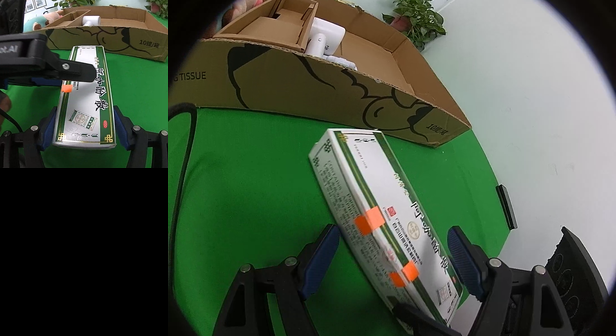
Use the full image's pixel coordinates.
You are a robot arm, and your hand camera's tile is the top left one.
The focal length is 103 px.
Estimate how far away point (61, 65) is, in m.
0.083
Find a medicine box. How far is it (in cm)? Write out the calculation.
Location: (87, 98)
Edge pixels: (60, 97), (111, 97)
Span in the image = 111 - 60 = 51 px
True span ≈ 5.9 cm
Depth = focal length * true span / span in the image = 103 * 5.9 / 51 = 11.9 cm
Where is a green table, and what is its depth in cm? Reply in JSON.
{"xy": [151, 98], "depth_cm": 13.9}
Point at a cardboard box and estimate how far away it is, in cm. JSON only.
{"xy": [118, 39], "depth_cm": 18.8}
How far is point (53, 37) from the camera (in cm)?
23.2
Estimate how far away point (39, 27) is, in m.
0.250
